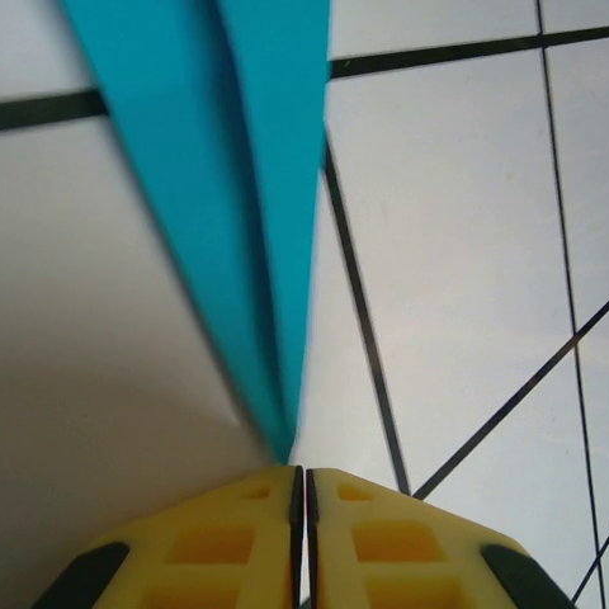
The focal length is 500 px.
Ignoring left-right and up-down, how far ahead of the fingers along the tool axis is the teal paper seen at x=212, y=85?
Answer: 2.0 cm
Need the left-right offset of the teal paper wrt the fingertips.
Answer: 1.5 cm to the left
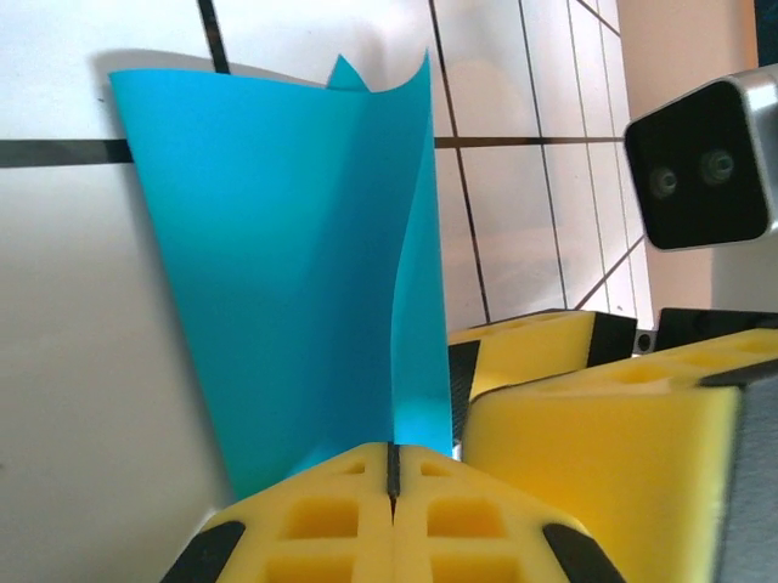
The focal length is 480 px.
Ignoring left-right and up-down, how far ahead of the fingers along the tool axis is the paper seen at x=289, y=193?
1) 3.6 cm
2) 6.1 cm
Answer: 1
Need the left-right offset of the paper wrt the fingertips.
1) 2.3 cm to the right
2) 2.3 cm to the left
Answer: 2
